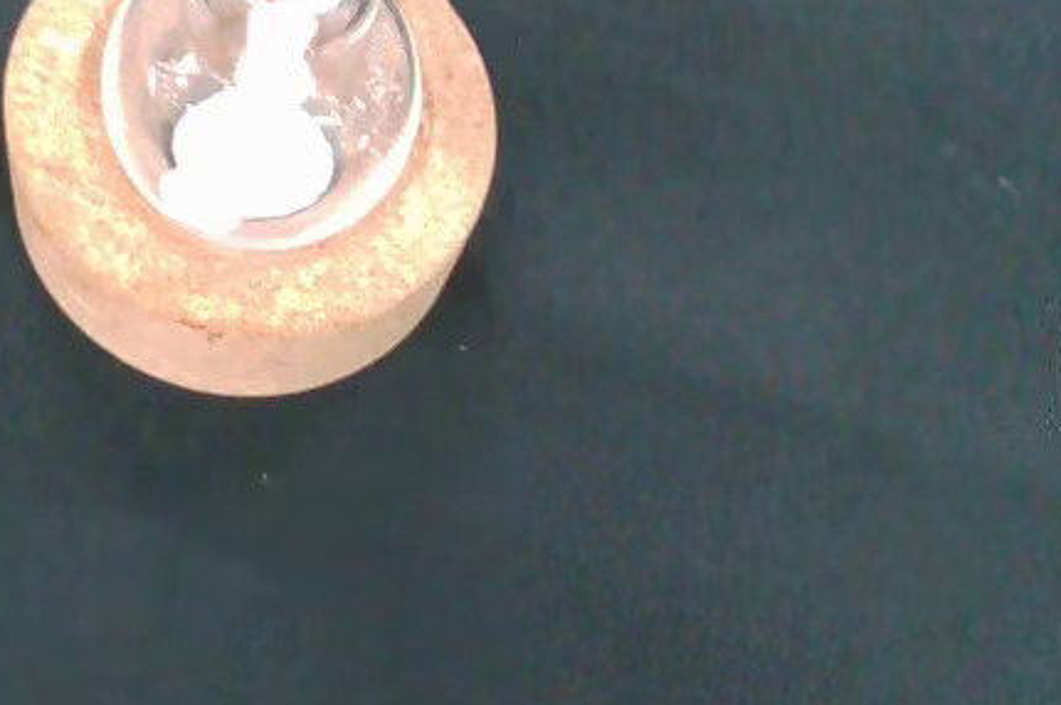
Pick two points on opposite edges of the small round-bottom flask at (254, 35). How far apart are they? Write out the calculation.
Physical span ≈ 4.6 cm
Endpoints: (109, 35), (408, 35)
Span in pixels = 408 - 109 = 299 px
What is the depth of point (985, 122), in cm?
30.3
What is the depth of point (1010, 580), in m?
0.27
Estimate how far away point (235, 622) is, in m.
0.24
